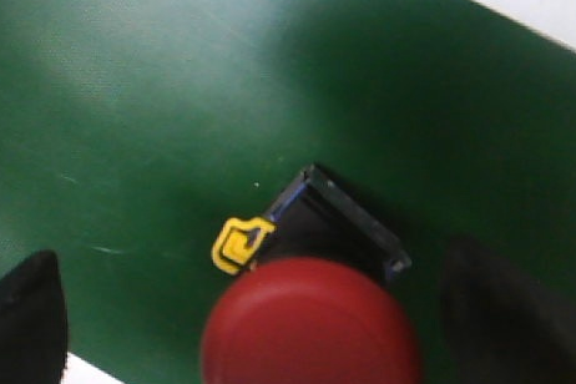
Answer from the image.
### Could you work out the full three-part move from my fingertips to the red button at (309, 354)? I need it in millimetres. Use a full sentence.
The gripper-frame move from the fingertips to the red button at (309, 354) is 8mm to the right, 4mm down and 11mm back.

